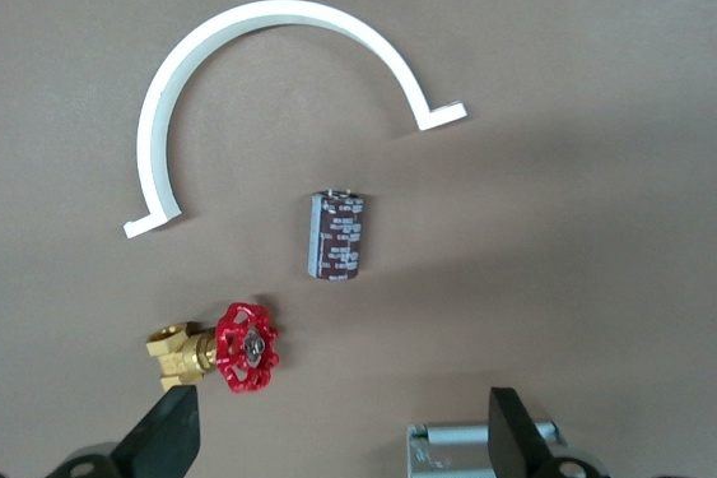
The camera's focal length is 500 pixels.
### Say how the jaws should travel, in their own frame, to arrive at the white curved clamp @ 261,14.
Move 1.9 inches left, 6.4 inches up and 3.9 inches forward.

### Say how the jaws should travel, in their own frame, to arrive at the capacitor @ 335,240.
Move 0.4 inches left, 1.8 inches up and 4.3 inches forward.

### Determine the axial distance between the fingertips and the red valve handle @ 247,358.
Roughly 4.4 inches.

### Sideways adjustment for the red valve handle @ 247,358?
Should be 2.4 inches left.

